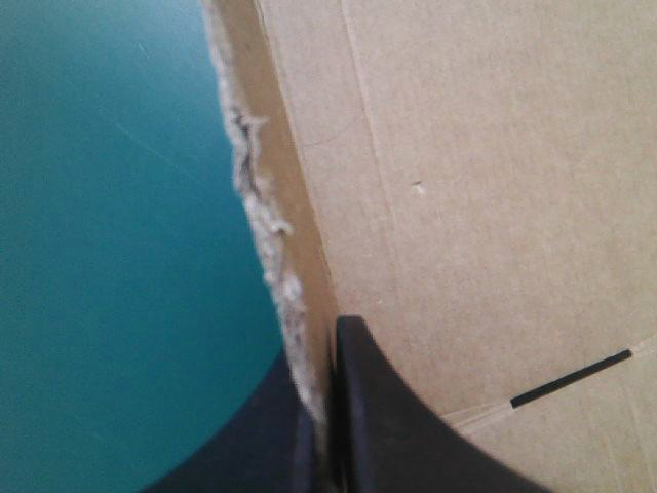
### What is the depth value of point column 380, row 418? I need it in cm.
7.6 cm

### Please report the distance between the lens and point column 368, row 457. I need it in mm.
66 mm

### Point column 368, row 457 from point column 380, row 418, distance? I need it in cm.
1.0 cm

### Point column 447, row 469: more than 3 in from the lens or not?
Nope

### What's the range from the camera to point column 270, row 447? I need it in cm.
6.9 cm

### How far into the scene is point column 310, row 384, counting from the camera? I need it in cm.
8.8 cm

